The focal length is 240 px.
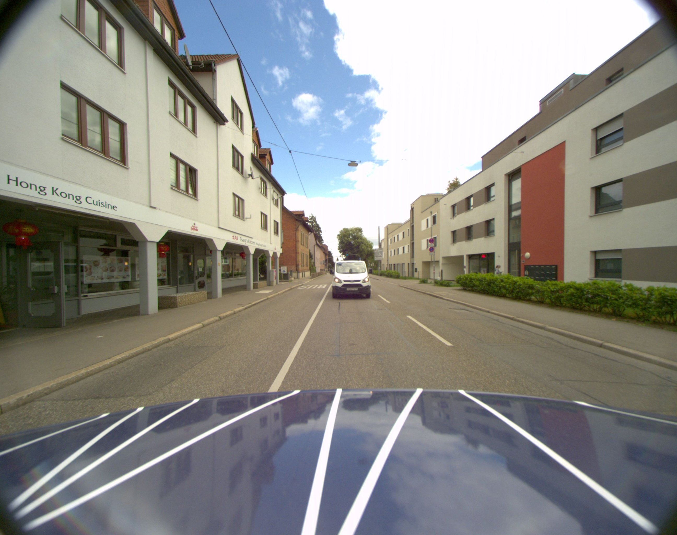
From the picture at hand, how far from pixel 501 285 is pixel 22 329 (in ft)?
55.4

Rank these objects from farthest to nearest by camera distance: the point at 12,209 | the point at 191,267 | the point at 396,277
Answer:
the point at 396,277
the point at 191,267
the point at 12,209

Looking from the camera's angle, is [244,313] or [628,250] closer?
[244,313]

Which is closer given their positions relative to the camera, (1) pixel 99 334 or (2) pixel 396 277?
(1) pixel 99 334

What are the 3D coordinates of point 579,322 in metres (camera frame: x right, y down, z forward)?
(7.14, 1.55, 7.07)

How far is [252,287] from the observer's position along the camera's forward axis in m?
16.6

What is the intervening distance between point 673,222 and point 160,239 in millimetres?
18303

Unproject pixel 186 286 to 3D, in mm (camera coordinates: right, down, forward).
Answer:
(-8527, 916, 13258)

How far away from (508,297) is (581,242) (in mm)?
5161

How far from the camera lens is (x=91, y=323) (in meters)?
7.57

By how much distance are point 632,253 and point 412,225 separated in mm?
31258

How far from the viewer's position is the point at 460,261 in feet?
91.7

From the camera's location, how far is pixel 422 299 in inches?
519

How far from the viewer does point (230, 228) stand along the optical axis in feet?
43.2

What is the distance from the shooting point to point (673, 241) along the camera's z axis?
8.57 meters

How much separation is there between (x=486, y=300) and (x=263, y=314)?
1043cm

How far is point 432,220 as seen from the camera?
103ft

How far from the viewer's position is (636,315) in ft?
20.0

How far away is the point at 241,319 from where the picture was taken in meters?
8.17

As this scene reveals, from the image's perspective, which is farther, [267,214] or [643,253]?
[267,214]

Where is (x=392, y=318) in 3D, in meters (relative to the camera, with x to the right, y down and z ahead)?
(1.79, 1.62, 8.00)

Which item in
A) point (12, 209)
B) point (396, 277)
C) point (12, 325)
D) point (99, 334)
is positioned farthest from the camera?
point (396, 277)

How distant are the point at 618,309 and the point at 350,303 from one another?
8424 millimetres
